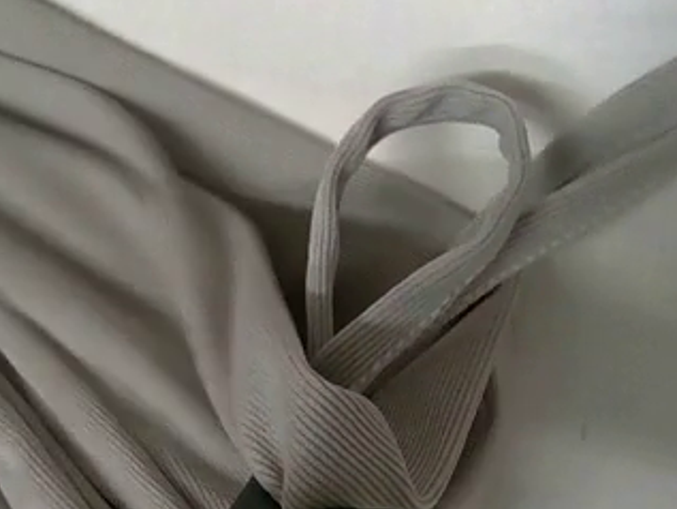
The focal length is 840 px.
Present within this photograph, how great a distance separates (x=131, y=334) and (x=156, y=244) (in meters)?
0.03

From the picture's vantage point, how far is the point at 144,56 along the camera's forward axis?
177mm

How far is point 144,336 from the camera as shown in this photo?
0.636ft

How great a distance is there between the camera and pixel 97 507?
216 mm

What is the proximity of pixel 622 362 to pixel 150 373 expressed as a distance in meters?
0.10

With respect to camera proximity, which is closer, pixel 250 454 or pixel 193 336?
pixel 250 454

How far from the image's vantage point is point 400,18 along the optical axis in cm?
14.7

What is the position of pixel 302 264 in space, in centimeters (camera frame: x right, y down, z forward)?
(-0.7, 0.2, 17.4)

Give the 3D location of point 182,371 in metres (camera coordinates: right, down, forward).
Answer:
(-0.036, 0.027, 0.191)

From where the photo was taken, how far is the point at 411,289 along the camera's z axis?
143mm

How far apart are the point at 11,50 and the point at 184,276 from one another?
6.5 cm

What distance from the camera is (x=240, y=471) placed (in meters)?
0.19

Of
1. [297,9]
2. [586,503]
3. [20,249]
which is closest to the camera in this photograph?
[297,9]

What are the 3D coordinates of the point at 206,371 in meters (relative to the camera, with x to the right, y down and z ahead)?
(-0.027, 0.024, 0.171)

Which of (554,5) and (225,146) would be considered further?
(225,146)

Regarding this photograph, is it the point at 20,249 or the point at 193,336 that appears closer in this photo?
the point at 193,336

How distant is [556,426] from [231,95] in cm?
9.5

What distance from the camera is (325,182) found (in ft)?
0.50

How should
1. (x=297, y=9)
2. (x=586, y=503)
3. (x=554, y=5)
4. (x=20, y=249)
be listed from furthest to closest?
(x=20, y=249)
(x=586, y=503)
(x=297, y=9)
(x=554, y=5)

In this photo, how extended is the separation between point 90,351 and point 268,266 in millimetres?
59

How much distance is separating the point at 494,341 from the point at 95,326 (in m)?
0.10

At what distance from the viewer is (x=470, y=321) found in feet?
0.51

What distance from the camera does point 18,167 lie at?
19.6 centimetres
